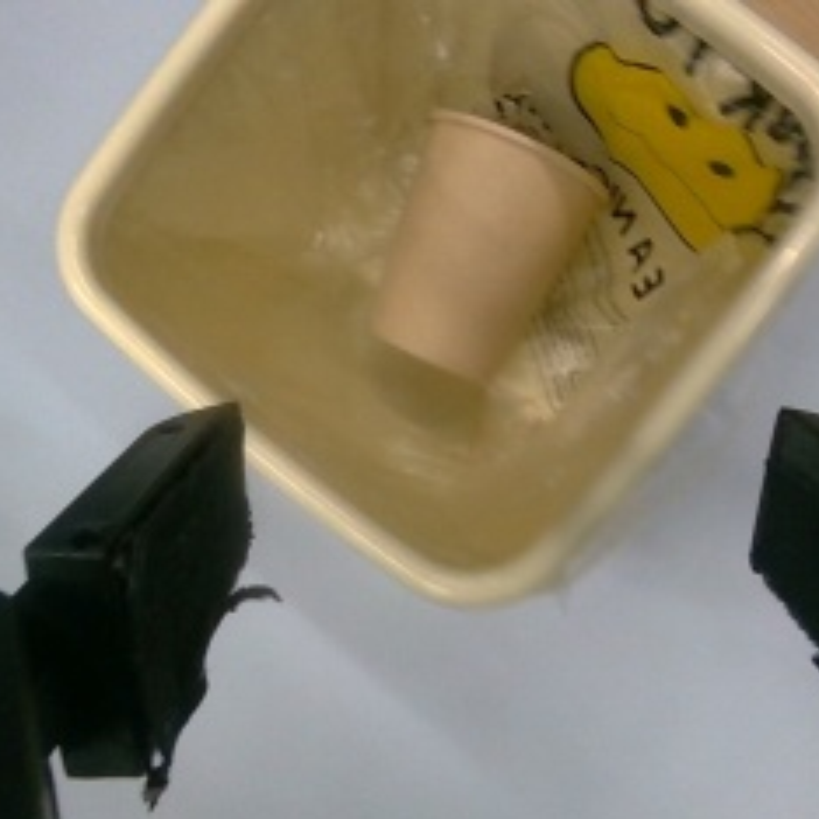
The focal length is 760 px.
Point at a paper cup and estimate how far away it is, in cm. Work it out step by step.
Location: (505, 201)
Edges: (433, 361), (528, 139)
Size in the image = sqrt((528 - 433)**2 + (361 - 139)**2) = 241 px
Physical size ~ 8.3 cm
Distance = focal length * physical size / size in the image = 760 * 8.3 / 241 = 26.2 cm
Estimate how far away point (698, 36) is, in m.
0.188
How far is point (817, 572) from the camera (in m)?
0.088
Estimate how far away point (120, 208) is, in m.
0.202
